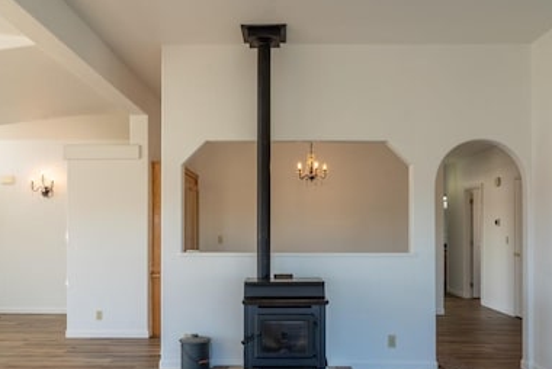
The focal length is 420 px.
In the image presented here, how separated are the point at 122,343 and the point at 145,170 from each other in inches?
82.0

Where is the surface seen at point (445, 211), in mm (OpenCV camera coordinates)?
(3536, 600, 8790)

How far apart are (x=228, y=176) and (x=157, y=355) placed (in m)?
2.86

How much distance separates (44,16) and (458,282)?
25.8 feet

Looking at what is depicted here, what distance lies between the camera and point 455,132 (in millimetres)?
4032

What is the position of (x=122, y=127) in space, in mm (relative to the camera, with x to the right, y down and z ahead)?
(-2354, -843, 6623)

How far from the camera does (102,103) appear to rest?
5222 millimetres

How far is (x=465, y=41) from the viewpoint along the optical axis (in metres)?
4.03

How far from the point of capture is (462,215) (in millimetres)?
8155

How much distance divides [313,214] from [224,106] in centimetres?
276

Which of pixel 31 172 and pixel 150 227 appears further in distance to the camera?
pixel 31 172

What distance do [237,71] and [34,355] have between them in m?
3.59

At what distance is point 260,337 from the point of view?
3.06 metres

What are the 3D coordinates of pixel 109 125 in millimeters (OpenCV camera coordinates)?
(-2549, -863, 6610)

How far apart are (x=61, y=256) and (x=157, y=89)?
314 centimetres

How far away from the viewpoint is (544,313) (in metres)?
3.64

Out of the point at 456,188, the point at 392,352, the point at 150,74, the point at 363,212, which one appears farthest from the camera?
the point at 456,188

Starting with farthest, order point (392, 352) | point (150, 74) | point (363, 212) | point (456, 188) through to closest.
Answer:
point (456, 188) → point (363, 212) → point (150, 74) → point (392, 352)

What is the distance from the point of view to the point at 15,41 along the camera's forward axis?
12.0ft

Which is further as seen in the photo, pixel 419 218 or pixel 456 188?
pixel 456 188

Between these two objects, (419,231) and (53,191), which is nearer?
(419,231)

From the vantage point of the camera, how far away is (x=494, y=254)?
271 inches

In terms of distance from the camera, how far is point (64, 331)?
5.21 metres
